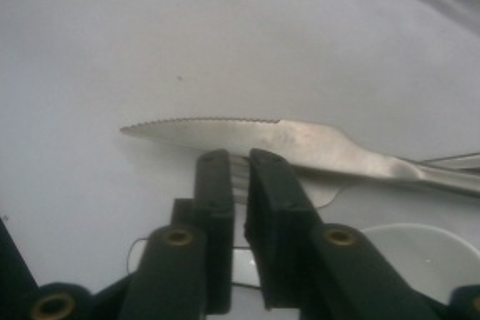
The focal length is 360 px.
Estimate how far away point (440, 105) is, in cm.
17.1
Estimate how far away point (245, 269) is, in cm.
15.0
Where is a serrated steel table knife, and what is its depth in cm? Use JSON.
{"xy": [315, 147], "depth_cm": 15.4}
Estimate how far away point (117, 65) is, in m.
0.202
